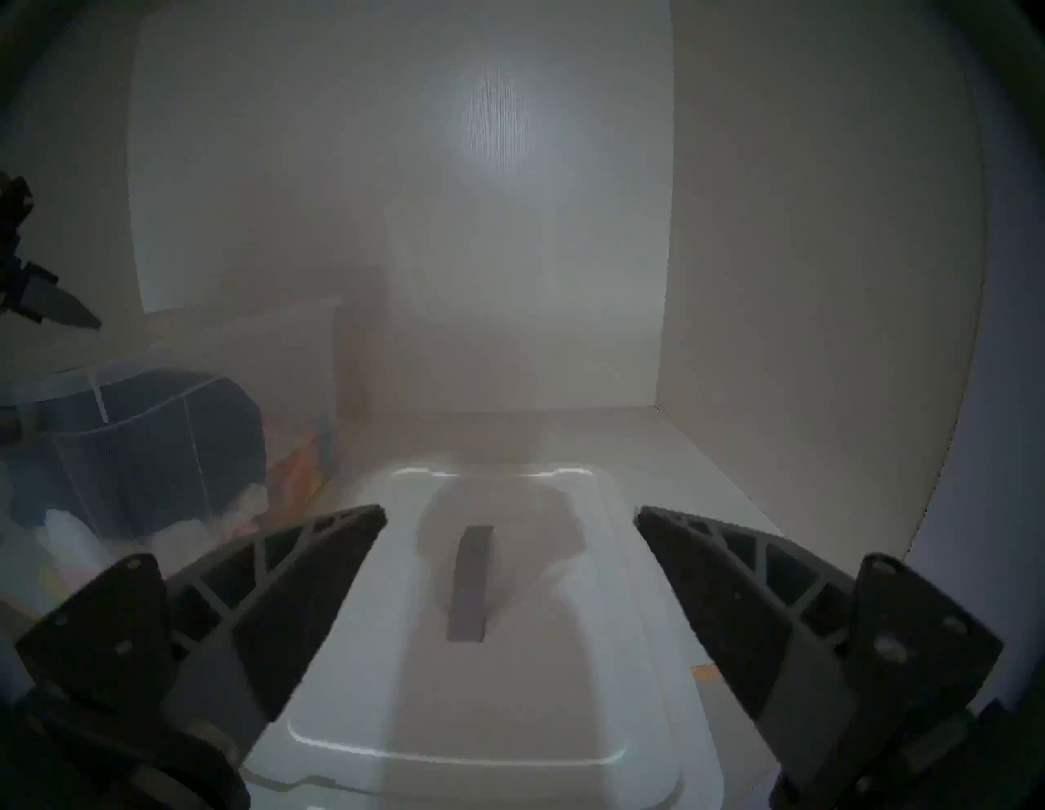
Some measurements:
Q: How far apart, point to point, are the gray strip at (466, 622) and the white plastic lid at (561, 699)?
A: It's about 0.085 m.
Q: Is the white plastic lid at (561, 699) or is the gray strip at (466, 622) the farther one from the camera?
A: That's the gray strip.
